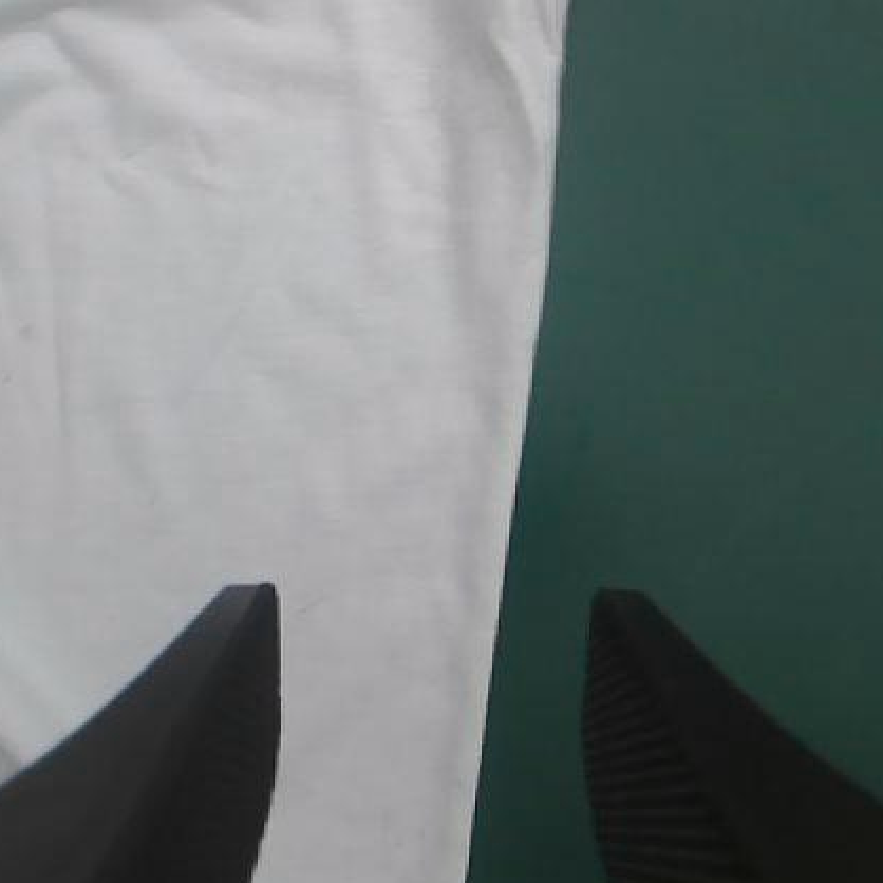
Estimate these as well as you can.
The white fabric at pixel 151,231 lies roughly 9 in from the fingertips.
